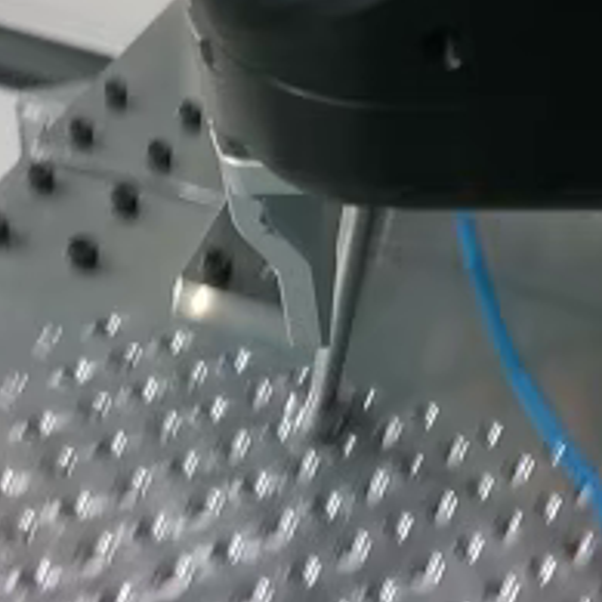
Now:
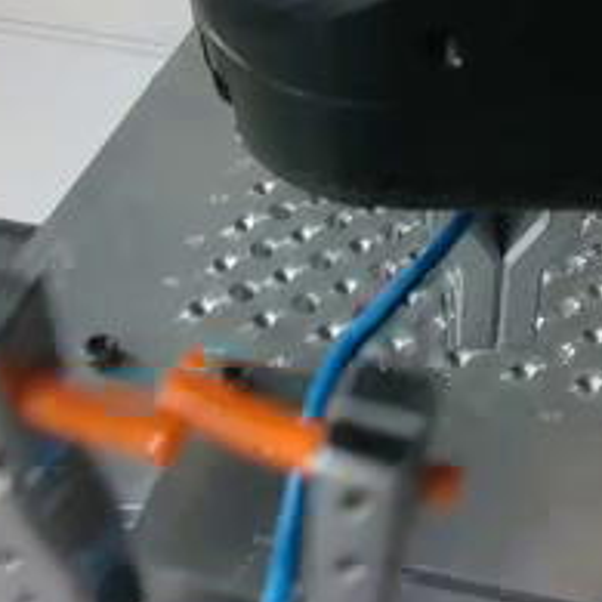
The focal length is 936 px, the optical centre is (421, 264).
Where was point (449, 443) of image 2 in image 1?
hidden
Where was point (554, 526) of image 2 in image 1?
[500, 247]
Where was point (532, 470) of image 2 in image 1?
[487, 219]
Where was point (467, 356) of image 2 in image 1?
hidden
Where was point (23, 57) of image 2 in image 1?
out of view
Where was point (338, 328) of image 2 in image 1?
hidden
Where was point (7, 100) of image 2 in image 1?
out of view
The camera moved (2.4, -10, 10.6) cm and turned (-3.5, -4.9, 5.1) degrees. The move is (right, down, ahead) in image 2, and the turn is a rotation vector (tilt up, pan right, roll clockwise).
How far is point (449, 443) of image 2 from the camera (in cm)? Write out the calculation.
Same point in image 1: hidden, so can't triangulate
Depth ≈ 26.0 cm
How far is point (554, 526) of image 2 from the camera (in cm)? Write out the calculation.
Same point in image 1: (500, 247)
Lens distortion: small
With the camera's turn undone = (500, 247) rotated by (3.5, 4.9, -5.1) degrees = (577, 179)
Disparity in y = 179 − 526 = -347 px
Pixels from centre = 179 − 264 = -85 px
Depth = (focal length × move down − pixels from centre × move ahead) ÷ disparity = (936 × (-10) − (-85) × 10.6) ÷ (-347) = (-9360 − (-901)) ÷ (-347) = -8459 ÷ (-347) = 24.4 cm
